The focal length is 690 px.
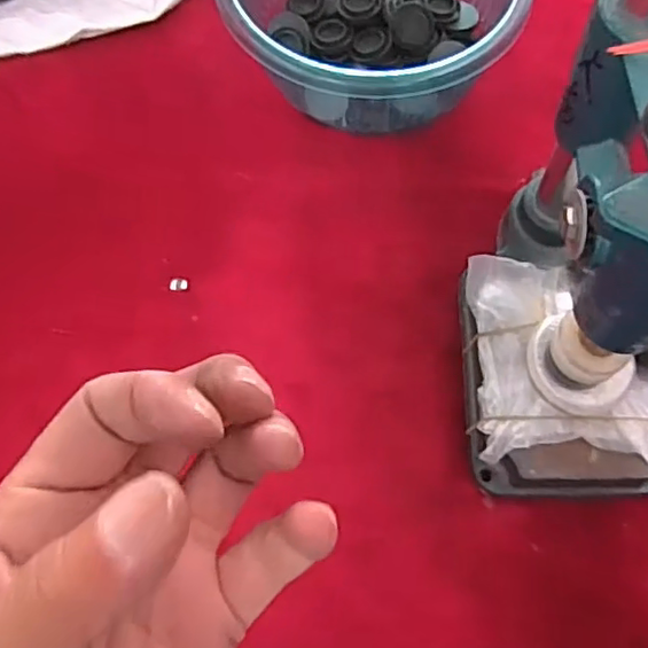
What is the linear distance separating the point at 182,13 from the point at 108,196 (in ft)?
0.57

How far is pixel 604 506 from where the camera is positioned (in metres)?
0.40

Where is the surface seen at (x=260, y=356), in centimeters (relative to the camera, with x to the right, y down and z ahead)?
(-3.9, 2.0, 45.0)

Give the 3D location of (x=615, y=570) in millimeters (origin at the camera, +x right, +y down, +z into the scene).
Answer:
(164, 138, 388)

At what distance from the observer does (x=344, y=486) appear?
1.378 ft

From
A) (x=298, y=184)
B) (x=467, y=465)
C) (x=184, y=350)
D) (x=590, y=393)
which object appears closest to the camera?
(x=590, y=393)

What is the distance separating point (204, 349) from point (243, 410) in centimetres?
26.5

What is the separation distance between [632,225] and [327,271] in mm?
263

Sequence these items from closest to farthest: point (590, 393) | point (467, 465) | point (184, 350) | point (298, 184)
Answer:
1. point (590, 393)
2. point (467, 465)
3. point (184, 350)
4. point (298, 184)

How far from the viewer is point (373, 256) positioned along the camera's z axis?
0.48 m

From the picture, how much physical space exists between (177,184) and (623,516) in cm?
36.5

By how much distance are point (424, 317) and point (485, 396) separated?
0.250 feet

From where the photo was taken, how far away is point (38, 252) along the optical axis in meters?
0.47

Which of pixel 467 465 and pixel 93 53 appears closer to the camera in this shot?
pixel 467 465

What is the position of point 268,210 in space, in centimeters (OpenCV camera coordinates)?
(-3.9, -8.2, 49.7)

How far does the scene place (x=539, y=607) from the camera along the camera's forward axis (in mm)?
379

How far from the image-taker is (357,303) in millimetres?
461

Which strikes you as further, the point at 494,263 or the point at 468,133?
the point at 468,133

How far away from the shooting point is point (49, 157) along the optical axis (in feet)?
1.66

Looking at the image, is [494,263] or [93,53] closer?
[494,263]

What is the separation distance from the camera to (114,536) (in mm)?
153

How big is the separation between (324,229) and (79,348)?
17.6 cm

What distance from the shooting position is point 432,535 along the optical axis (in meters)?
0.40
